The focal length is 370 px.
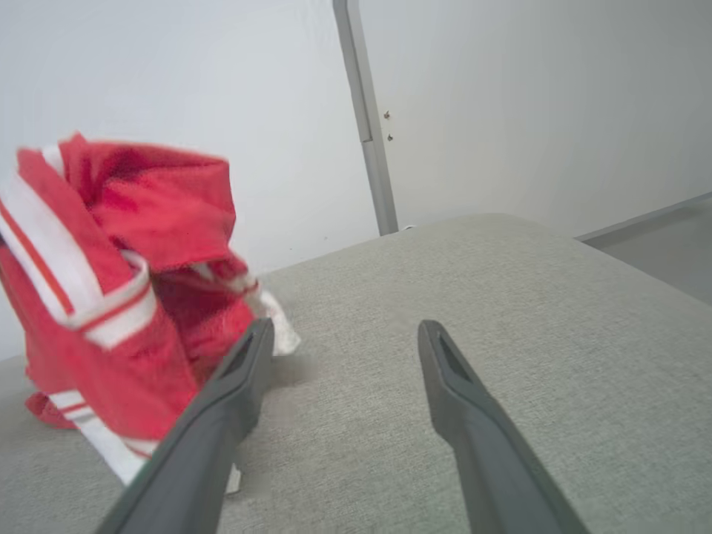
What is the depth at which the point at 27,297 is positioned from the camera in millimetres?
159

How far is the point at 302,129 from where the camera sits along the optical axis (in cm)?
61.0

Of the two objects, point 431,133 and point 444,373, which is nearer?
point 444,373

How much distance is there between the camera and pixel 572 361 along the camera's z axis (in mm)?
254

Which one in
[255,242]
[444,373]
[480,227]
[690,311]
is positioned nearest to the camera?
[444,373]

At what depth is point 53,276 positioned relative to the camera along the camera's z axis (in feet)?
0.436

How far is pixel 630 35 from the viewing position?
2.378 ft

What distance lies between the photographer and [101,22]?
0.481m

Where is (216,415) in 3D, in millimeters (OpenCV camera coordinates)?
(-29, 31, 73)

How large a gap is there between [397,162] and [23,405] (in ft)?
2.078

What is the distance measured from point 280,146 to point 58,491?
525 millimetres

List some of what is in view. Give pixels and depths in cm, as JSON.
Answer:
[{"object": "wall", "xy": [164, 74], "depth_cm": 52.5}]

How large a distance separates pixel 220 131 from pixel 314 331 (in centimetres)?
38.6

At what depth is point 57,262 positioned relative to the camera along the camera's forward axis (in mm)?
135

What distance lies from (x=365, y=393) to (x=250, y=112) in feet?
1.589

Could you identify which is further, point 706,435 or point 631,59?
point 631,59

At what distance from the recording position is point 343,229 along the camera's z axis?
0.695 m

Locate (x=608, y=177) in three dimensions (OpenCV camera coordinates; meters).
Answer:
(0.565, -0.199, 0.841)
